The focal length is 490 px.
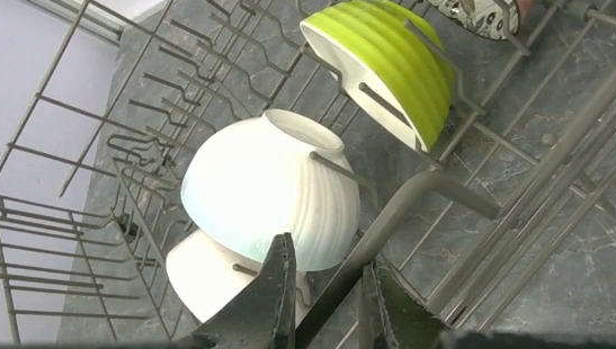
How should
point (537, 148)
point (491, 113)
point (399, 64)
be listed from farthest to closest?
point (491, 113) > point (537, 148) > point (399, 64)

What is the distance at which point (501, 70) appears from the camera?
0.34 m

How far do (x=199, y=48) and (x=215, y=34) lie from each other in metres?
0.03

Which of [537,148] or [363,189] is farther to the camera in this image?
[363,189]

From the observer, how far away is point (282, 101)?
0.50 meters

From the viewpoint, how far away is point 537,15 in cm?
33.6

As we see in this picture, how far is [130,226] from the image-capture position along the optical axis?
25.27 inches

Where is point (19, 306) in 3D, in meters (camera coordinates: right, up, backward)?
(-0.435, -0.201, -0.751)

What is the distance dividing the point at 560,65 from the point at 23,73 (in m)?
0.79

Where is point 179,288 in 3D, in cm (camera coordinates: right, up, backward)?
(-8.3, -7.5, -32.0)

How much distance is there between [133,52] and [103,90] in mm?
138

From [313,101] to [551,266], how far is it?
266 mm

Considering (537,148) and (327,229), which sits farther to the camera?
(537,148)

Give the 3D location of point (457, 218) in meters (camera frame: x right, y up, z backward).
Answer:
(0.106, -0.031, -0.336)

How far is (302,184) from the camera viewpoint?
0.907 ft

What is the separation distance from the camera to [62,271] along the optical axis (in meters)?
0.74

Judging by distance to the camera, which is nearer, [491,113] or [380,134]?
[491,113]

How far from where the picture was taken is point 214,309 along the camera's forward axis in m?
0.32

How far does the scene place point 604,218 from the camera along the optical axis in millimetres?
271

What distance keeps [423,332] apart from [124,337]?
58.8cm

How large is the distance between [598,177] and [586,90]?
0.190 feet

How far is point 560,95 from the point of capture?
1.016 feet

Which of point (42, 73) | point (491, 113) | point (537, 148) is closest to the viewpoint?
point (537, 148)
